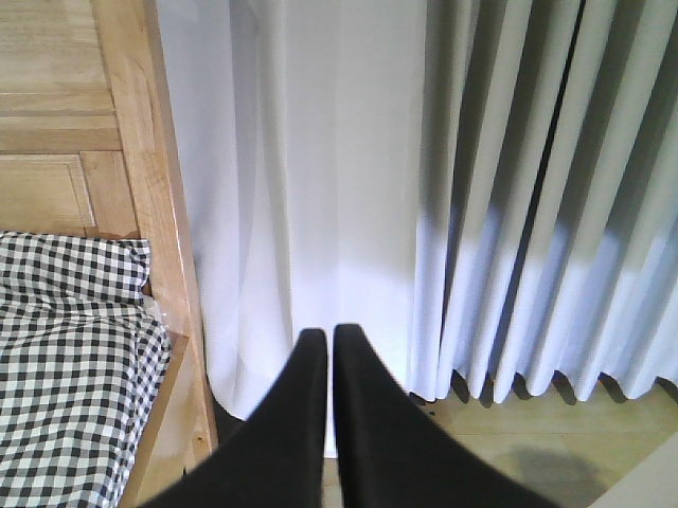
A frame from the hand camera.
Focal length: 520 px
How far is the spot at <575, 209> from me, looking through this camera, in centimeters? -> Approx. 108.3 centimeters
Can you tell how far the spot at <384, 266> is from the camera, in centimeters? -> Approx. 96.3 centimeters
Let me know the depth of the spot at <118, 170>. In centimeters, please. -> Approx. 78.6 centimeters
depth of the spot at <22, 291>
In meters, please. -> Approx. 0.778 meters
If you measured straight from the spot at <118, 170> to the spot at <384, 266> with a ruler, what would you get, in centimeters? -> Approx. 47.7 centimeters
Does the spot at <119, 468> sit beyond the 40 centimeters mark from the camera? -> Yes
